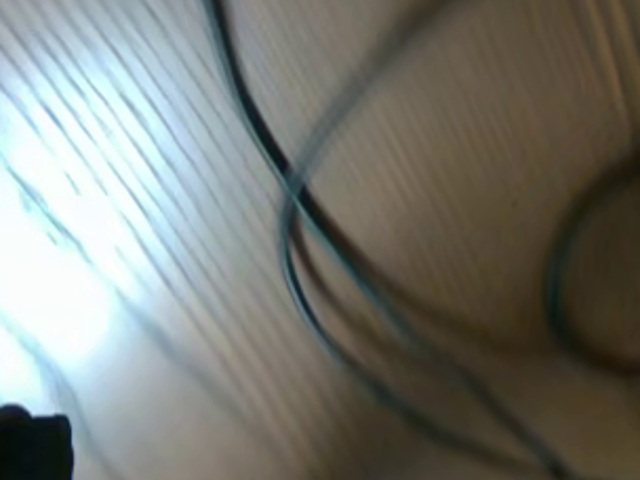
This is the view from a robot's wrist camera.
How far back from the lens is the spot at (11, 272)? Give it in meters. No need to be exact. 0.26 meters.
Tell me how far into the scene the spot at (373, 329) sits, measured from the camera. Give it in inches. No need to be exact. 11 inches.
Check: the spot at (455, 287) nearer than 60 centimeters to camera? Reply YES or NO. YES.
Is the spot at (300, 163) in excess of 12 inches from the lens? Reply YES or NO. NO.
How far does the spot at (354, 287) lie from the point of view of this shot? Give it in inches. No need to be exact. 10 inches.
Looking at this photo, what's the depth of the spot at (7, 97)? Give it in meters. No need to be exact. 0.23 meters.
